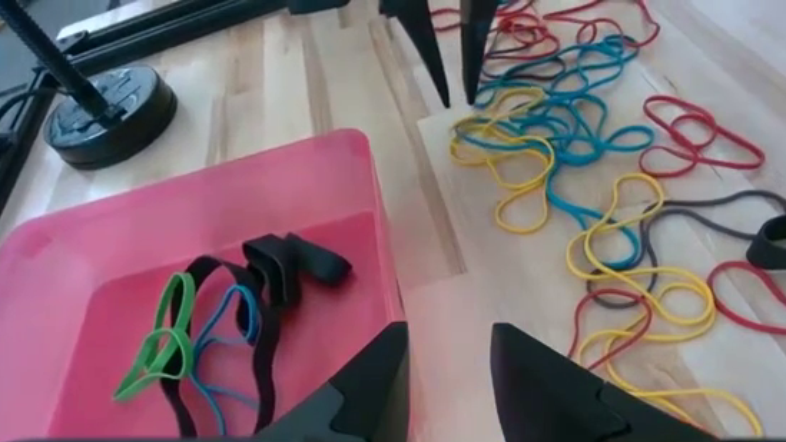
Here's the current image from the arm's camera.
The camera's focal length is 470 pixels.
**Is the gripper going to be short of the bright pink translucent bin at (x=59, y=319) even after moving 8.3 centimetres in the direction it points?
[A] Yes
[B] No**
[A]

**Lateral shift needed to align the end effector with the bright pink translucent bin?
[A] right 25.6 centimetres
[B] left 25.6 centimetres**
[B]

